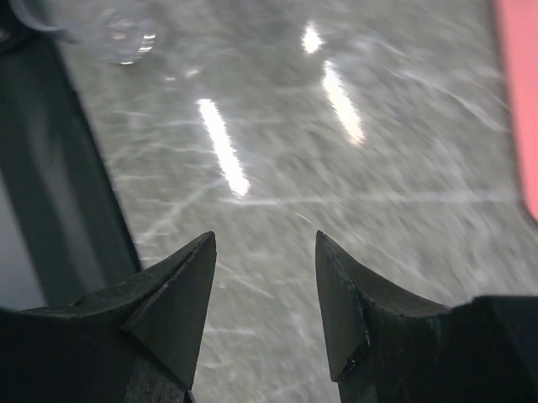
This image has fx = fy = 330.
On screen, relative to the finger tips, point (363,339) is lower.
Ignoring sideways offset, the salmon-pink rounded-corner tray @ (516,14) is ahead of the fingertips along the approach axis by 0.21m.
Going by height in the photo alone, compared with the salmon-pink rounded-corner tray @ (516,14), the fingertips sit lower.
